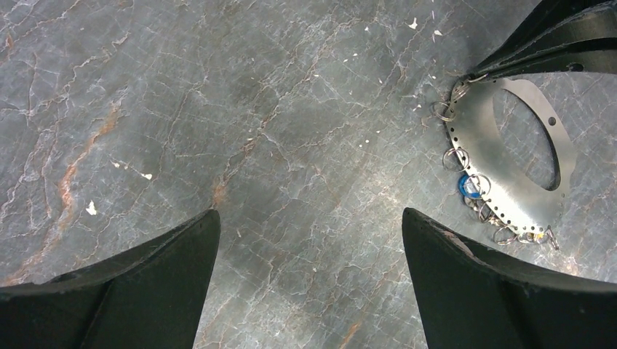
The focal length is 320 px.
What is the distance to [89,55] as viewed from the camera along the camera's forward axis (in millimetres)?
239

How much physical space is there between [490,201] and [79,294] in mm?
323

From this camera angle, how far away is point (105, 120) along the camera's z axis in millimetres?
241

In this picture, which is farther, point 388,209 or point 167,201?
point 388,209

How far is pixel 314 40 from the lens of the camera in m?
0.271

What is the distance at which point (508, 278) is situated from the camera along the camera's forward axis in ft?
0.232

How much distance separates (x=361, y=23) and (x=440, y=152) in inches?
5.42

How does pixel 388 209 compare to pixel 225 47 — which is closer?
pixel 225 47

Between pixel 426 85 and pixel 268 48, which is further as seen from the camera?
pixel 426 85

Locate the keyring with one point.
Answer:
(476, 123)

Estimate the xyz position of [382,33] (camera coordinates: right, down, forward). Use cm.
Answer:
(6.2, -12.9, 28.3)

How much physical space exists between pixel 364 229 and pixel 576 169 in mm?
237

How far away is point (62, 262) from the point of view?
9.28 inches

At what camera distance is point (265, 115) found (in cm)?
26.4

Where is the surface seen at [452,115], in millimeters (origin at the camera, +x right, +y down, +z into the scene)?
(131, -57, 295)

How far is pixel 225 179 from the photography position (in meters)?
0.258

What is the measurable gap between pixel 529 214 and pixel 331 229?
0.666 feet

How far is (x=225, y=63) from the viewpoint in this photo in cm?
25.8
